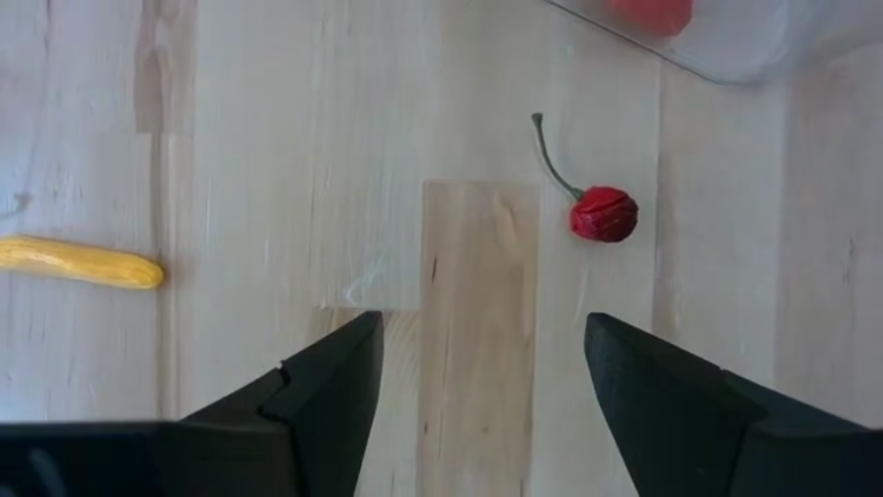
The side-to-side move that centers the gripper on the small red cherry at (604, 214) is 4 cm right.
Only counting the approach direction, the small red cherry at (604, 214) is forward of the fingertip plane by 5 cm.
